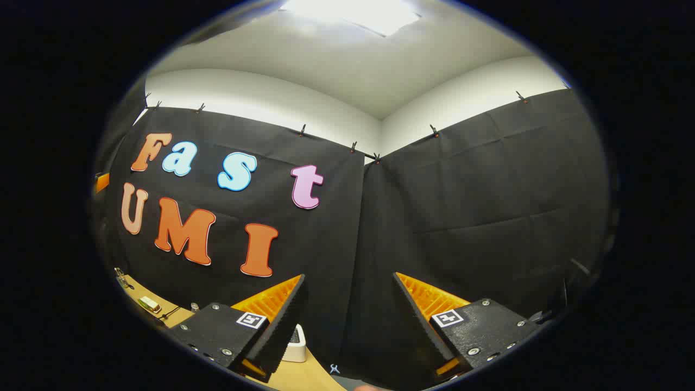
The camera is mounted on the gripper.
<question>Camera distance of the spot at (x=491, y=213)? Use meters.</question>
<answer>0.481 meters</answer>
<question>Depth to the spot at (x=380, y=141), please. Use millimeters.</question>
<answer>2259 millimeters</answer>
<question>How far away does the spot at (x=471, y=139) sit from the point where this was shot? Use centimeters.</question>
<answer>62.6 centimeters</answer>
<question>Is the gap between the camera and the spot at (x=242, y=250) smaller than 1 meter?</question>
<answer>yes</answer>
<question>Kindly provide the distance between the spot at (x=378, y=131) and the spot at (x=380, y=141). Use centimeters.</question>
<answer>18.6 centimeters</answer>
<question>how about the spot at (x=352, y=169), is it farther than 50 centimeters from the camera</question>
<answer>yes</answer>
